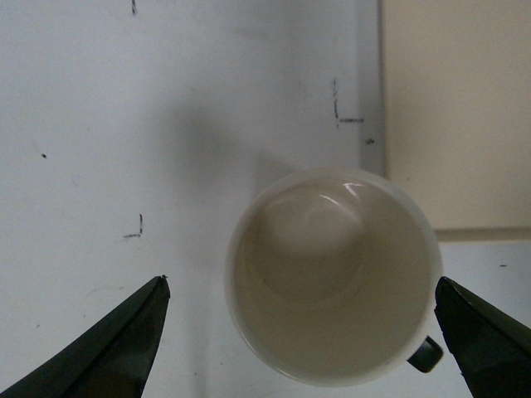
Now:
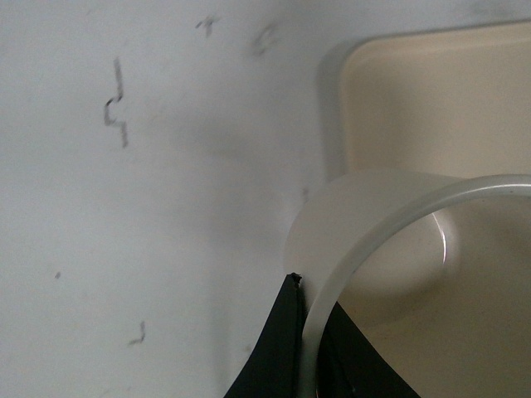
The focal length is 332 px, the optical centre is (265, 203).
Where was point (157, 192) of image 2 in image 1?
[171, 69]
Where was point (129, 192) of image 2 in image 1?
[140, 66]
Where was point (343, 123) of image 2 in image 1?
[377, 13]
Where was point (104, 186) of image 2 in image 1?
[110, 57]
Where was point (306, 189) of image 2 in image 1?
[335, 78]
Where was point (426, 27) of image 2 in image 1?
out of view
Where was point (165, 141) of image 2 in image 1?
[184, 14]
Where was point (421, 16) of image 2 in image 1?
out of view
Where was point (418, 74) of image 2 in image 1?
out of view
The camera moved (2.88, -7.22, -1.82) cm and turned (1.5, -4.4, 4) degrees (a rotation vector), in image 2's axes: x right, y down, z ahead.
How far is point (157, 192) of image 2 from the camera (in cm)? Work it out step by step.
Same point in image 1: (171, 69)
Lens distortion: small
Without the rotation = (171, 69) rotated by (-1.5, 4.4, -4) degrees = (190, 87)
Shift in y = 87 - 192 = -105 px
Pixels from centre = 87 - 203 = -116 px
Depth = (focal length × move down - pixels from centre × move ahead) / shift = (332 × (-7.22) - (-116) × (-1.82)) / (-105) = (-2397.04 - 211.12) / (-105) = -2608.16 / (-105) = 24.8 cm
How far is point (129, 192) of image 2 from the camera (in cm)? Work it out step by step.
Same point in image 1: (140, 66)
Lens distortion: small
Without the rotation = (140, 66) rotated by (-1.5, 4.4, -4) degrees = (161, 87)
Shift in y = 87 - 192 = -105 px
Pixels from centre = 87 - 203 = -116 px
Depth = (focal length × move down - pixels from centre × move ahead) / shift = (332 × (-7.22) - (-116) × (-1.82)) / (-105) = (-2397.04 - 211.12) / (-105) = -2608.16 / (-105) = 24.8 cm
